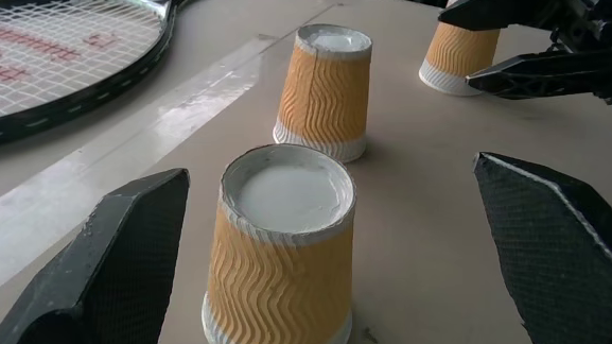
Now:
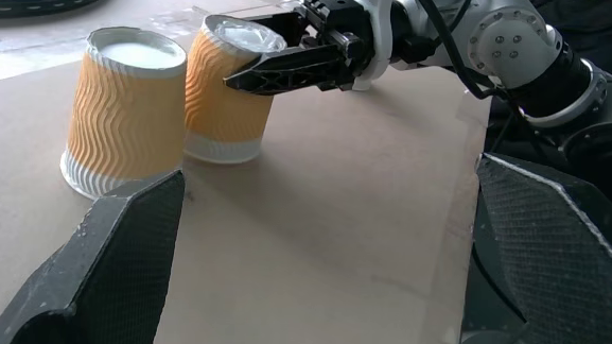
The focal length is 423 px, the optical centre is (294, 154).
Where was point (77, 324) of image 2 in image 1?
on the gripper
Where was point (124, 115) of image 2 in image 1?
[295, 290]
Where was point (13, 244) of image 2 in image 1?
out of view
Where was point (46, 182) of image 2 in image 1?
out of view
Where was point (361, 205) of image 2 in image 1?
hidden
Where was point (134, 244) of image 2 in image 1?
on the gripper
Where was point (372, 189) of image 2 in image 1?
hidden
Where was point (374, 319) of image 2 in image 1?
out of view
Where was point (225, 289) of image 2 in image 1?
out of view
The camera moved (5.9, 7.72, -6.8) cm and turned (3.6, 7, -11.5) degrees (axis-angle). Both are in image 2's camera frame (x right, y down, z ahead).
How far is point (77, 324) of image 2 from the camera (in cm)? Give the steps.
Same point in image 1: it moves with the camera, so can't triangulate
Estimated depth ≈ 5.7 cm
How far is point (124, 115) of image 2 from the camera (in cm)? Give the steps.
Same point in image 1: (295, 290)
Lens distortion: small
With the camera's turn undone = (295, 290) rotated by (-3.6, -7, 11.5) degrees = (212, 314)
Disparity in y = 314 - 115 = 199 px
Pixels from centre = 314 - 154 = 160 px
Depth = (focal length × move down - pixels from centre × move ahead) / disparity = (423 × 7.72 - 160 × (-6.8)) / 199 = (3265.56 - (-1088)) / 199 = 4353.56 / 199 = 21.9 cm
